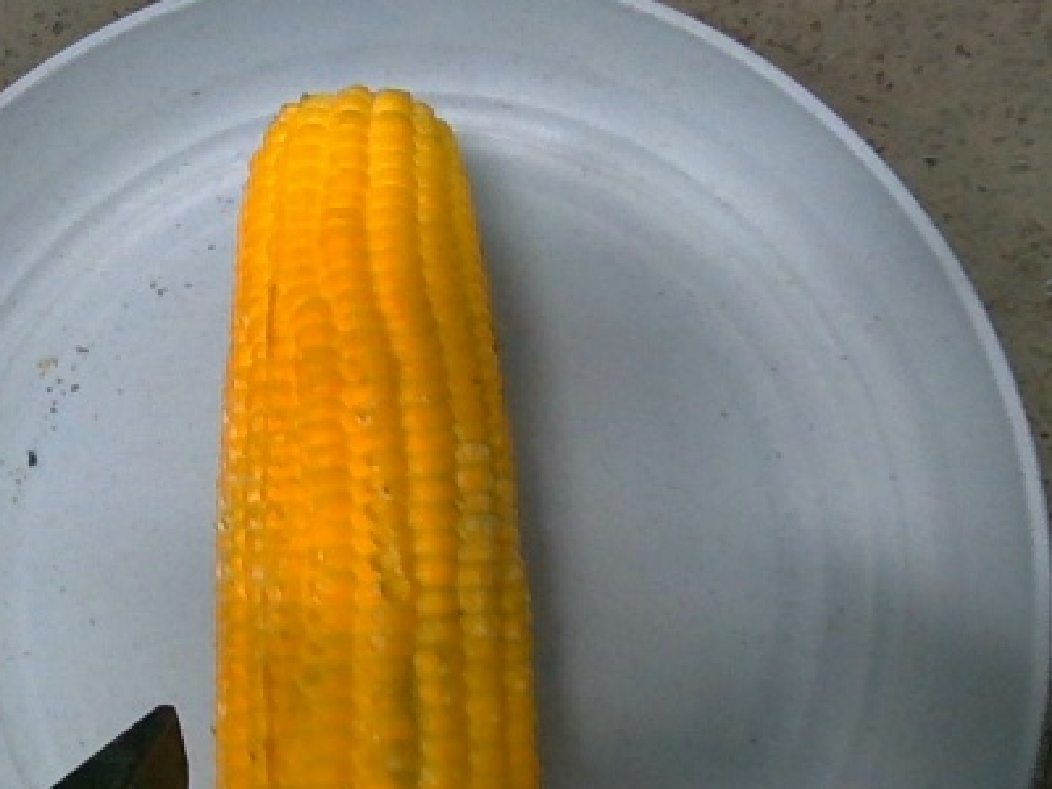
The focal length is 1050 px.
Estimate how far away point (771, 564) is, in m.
0.19
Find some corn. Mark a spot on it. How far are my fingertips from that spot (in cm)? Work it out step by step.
Where the fingertips would meet: at (593, 734), depth ~ 10.0 cm
Corn: at (380, 769), depth ~ 14.2 cm
Forward = object depth - fingertip depth = 14.2 - 10.0 = 4.2 cm
Right of the fingertips ~ -2.6 cm
Down from the fingertips ~ 1.4 cm
Distance = sqrt(forward**2 + right**2 + down**2) = sqrt(4.2**2 + (-2.6)**2 + 1.4**2) = 5.1 cm
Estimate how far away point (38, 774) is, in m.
0.19
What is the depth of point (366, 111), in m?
0.17
